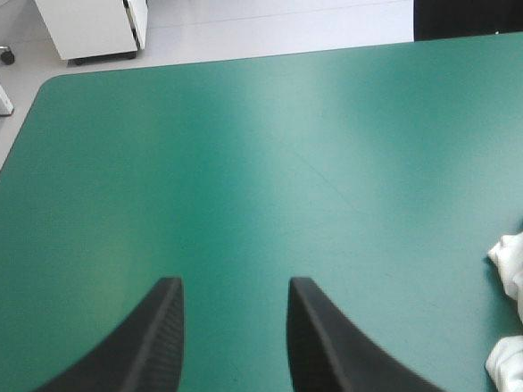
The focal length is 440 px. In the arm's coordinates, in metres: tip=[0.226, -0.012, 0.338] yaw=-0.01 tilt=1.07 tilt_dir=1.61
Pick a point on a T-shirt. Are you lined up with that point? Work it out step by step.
T-shirt: pixel (510, 258)
Going straight down, the gripper lands: below the image
Offset right in the image ≈ 0.232 m
Offset up in the image ≈ 0.163 m
Image right, in the arm's axes = (cos(yaw), sin(yaw)) = (cos(-0.01), sin(-0.01)) = (1.000, -0.010)
Image up, in the arm's axes = (-sin(yaw), cos(yaw)) = (0.010, 1.000)
Move = offset right · image right + offset up · image up = 0.232 · (1.000, -0.010) + 0.163 · (0.010, 1.000) = (0.234, 0.161) m
New position = tip + move = (0.226, -0.012) + (0.234, 0.161) = (0.460, 0.149) m
Distance to move = √(0.234² + 0.161²) = 0.284 m
Lined up (within 0.02 m)? 0.284 ≥ 0.02, so no
